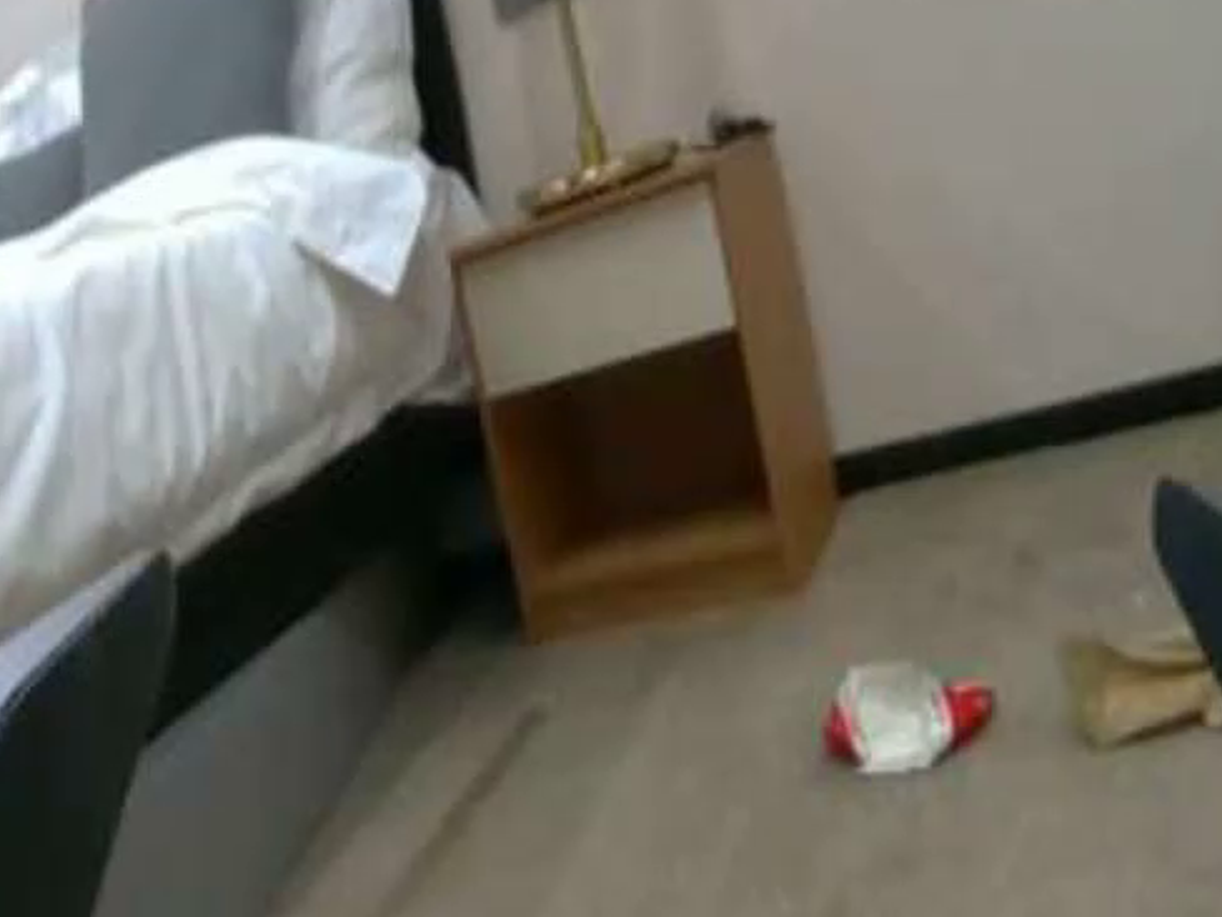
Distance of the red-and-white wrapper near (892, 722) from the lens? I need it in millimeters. 1141 mm
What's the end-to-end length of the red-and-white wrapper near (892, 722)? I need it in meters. 0.120 m
